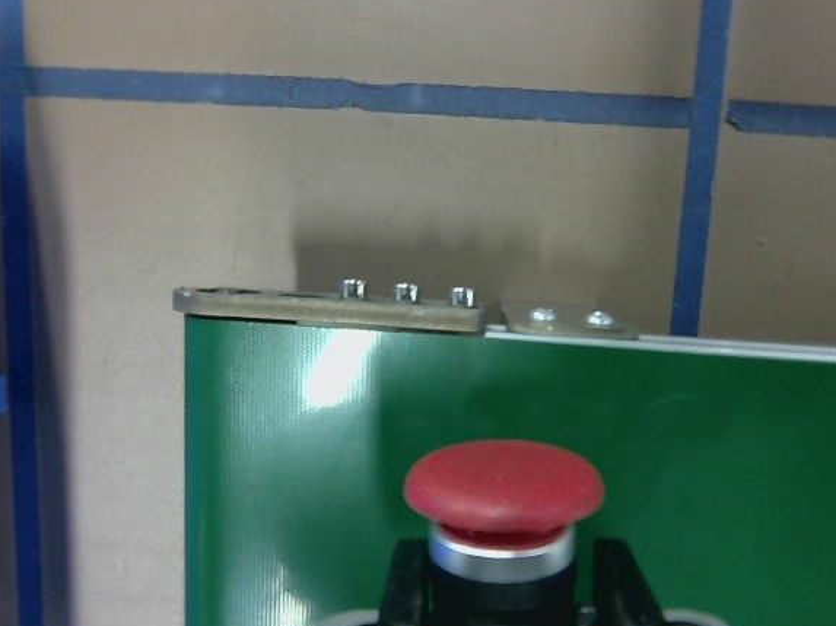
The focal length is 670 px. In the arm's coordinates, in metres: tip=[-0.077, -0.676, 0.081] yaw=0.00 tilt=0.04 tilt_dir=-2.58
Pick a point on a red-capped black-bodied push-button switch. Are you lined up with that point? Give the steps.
Red-capped black-bodied push-button switch: pixel (505, 488)
Spot straight below the gripper: (520, 577)
Offset right in the image ≈ -0.003 m
Offset up in the image ≈ 0.029 m
Image right, in the arm's axes = (cos(yaw), sin(yaw)) = (cos(0.00), sin(0.00)) = (1.000, 0.000)
Image up, in the arm's axes = (-sin(yaw), cos(yaw)) = (0.000, 1.000)
Move = offset right * image right + offset up * image up = -0.003 * (1.000, 0.000) + 0.029 * (0.000, 1.000) = (-0.003, 0.029) m
New position = tip + move = (-0.077, -0.676) + (-0.003, 0.029) = (-0.080, -0.647) m
Distance to move = sqrt((-0.003)^2 + 0.029^2) = 0.029 m
Lined up (within 0.02 m)? 0.029 >= 0.02, so no
